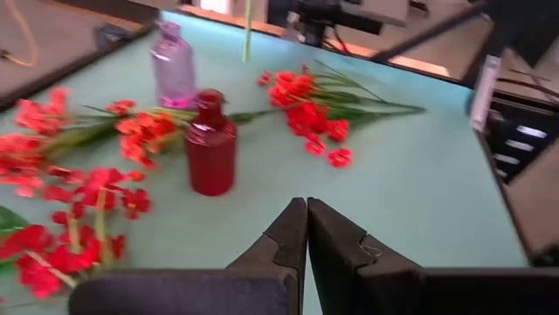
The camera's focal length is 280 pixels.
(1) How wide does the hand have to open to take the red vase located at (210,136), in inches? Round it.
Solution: 2 inches
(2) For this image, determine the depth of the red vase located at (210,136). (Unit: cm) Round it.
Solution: 30 centimetres
